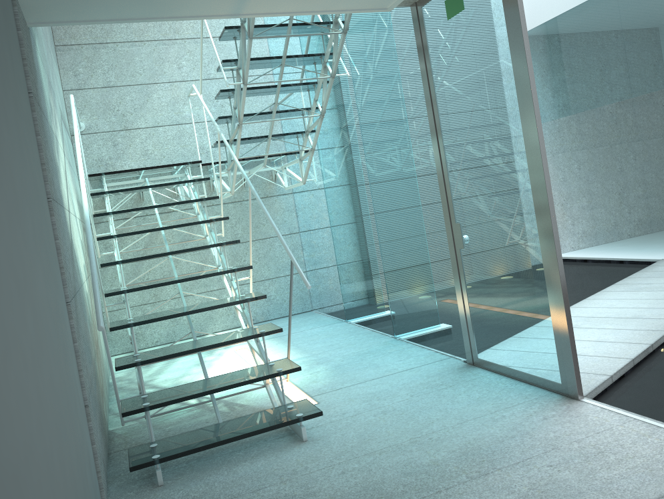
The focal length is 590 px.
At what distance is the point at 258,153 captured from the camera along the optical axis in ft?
19.2

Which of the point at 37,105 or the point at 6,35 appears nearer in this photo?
the point at 6,35

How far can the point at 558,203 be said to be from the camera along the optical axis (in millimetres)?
7165

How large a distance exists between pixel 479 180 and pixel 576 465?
1.43 meters

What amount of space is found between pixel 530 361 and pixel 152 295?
12.2 ft

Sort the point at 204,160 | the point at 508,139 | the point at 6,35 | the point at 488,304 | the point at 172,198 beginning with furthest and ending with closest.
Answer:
the point at 204,160
the point at 172,198
the point at 488,304
the point at 508,139
the point at 6,35

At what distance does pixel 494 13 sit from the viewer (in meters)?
2.64

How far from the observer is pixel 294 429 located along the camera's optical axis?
278 cm

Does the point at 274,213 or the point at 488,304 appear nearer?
the point at 488,304

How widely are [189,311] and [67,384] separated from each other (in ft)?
4.29

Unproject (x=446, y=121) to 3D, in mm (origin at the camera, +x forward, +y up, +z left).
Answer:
(3161, 688, -616)

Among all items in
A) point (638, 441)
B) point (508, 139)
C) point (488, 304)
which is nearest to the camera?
point (638, 441)

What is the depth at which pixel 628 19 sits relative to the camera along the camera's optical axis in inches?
217

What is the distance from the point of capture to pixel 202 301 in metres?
5.67

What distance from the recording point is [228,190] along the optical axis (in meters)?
4.93

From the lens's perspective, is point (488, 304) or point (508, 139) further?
point (488, 304)

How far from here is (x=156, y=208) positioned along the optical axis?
405 centimetres

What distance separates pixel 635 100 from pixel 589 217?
1.70 m

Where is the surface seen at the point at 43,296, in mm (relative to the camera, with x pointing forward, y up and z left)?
(1638, -130, 797)

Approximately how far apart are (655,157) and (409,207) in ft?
18.2

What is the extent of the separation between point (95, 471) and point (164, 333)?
3357 mm

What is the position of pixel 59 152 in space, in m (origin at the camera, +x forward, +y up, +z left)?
(3.28, 0.54, 1.52)

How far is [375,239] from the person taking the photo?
430 centimetres
